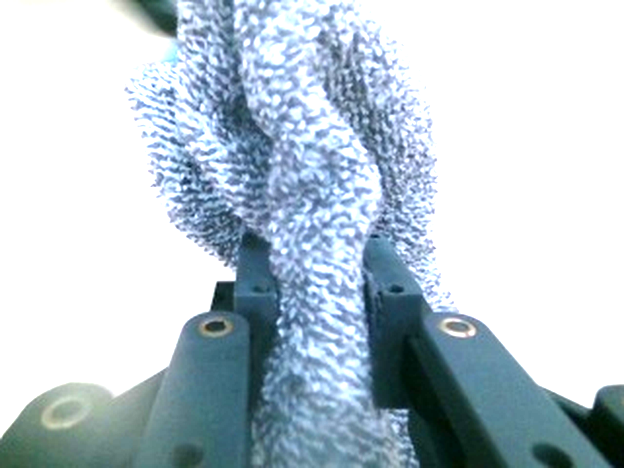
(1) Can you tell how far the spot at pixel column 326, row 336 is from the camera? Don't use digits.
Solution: Seven centimetres.
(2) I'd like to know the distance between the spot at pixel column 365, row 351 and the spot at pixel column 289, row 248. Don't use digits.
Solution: Two centimetres.
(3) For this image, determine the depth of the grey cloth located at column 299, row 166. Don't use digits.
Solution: Eight centimetres.
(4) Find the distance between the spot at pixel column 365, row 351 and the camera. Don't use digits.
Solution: Eight centimetres.
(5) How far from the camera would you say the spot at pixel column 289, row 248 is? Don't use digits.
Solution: Eight centimetres.
